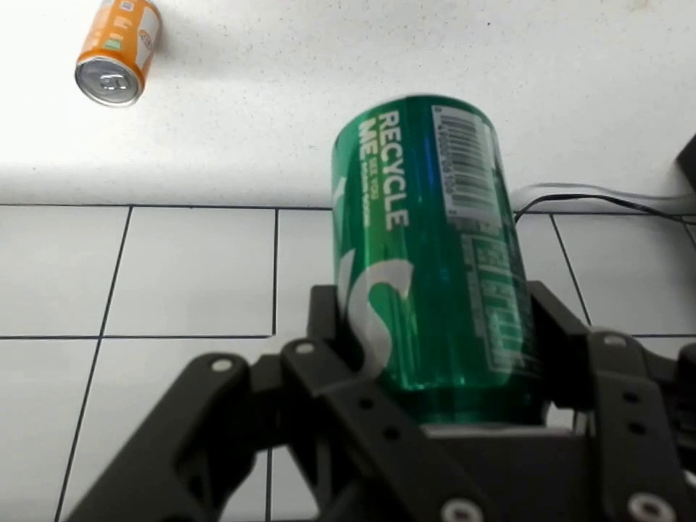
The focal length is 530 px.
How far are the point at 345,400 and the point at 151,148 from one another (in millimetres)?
624

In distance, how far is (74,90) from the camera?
570 mm

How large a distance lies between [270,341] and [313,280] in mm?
104

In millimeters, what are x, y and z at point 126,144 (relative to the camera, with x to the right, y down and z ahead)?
(-271, -142, 636)

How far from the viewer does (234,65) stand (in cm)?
55.7

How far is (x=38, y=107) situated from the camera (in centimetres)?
58.5

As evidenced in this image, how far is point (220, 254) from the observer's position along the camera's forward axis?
27.50 inches

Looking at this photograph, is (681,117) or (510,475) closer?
(510,475)

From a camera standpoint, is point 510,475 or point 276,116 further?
point 276,116

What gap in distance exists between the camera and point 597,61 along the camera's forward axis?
58.3cm

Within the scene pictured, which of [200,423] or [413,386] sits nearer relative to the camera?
[200,423]

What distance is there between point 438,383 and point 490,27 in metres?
0.51

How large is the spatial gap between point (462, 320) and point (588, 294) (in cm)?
66.2

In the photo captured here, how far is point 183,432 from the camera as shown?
0.09 metres

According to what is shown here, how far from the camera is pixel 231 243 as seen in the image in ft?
2.33

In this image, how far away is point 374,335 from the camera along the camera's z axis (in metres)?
0.14

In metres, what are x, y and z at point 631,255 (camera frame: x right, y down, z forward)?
(0.404, -0.008, 0.771)

